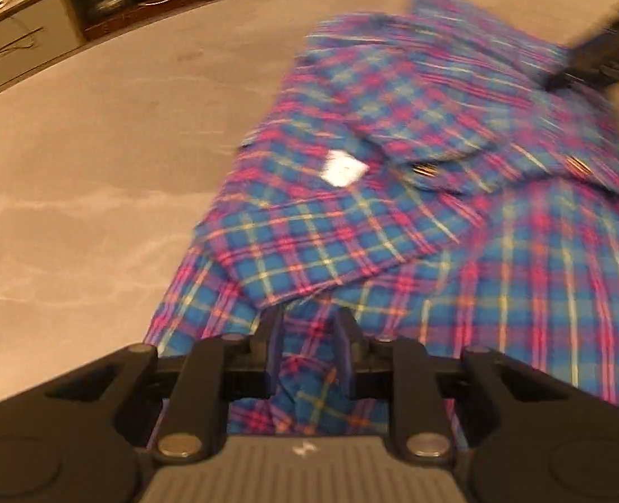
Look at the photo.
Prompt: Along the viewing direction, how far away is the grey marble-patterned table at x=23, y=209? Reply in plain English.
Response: Estimated at 9.6in.

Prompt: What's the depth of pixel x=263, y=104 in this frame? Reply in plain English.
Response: The camera is 11.0in from pixel x=263, y=104.

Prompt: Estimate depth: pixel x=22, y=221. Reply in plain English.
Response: It's 9.3in away.

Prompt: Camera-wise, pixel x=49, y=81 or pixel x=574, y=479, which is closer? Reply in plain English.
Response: That's pixel x=574, y=479.

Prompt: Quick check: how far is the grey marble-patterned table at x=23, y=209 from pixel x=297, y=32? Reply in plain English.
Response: It's about 10.7in.

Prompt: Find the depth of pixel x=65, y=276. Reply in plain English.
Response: Estimated at 8.1in.

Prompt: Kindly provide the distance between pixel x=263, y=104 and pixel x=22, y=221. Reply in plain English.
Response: The distance is about 7.4in.

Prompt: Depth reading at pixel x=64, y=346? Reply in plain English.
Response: 7.0in.

